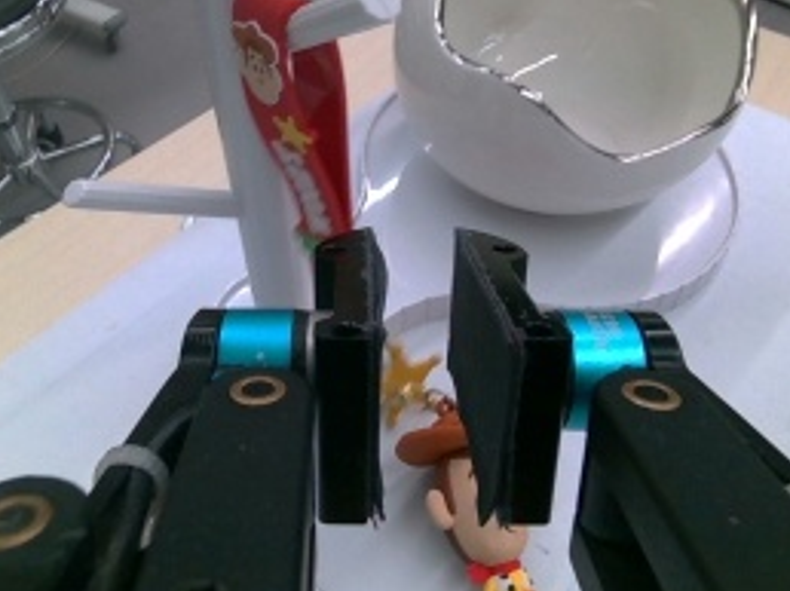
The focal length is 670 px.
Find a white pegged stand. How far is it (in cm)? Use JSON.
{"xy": [246, 120], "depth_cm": 15.9}
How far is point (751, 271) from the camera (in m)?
0.278
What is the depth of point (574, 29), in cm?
29.4
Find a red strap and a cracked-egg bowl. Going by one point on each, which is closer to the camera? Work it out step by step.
Red strap: at (298, 120), depth: about 14.2 cm
Cracked-egg bowl: at (574, 56), depth: about 29.5 cm
Depths: 14.2 < 29.5
Closer: red strap
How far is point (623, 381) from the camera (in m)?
0.074
